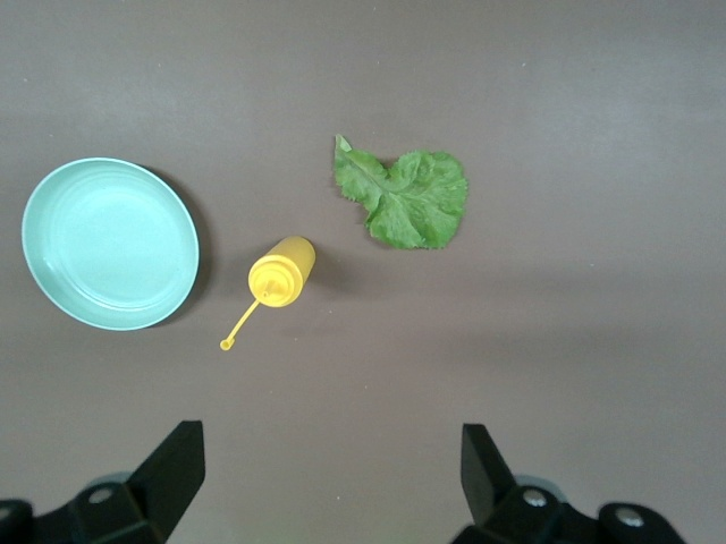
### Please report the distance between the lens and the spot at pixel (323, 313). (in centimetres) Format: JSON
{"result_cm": 53.9}

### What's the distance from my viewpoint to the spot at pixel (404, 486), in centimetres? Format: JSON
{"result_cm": 59.6}

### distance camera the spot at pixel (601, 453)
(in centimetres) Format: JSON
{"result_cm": 58.4}

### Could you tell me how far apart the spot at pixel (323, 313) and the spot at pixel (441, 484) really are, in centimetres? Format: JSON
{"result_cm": 29.0}

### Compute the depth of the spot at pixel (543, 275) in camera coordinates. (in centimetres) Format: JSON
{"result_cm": 52.7}

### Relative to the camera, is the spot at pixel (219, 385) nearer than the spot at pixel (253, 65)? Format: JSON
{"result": false}

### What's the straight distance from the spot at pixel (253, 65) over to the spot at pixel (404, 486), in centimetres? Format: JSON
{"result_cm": 56.0}

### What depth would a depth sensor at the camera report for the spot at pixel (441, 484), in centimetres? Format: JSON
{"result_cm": 59.5}

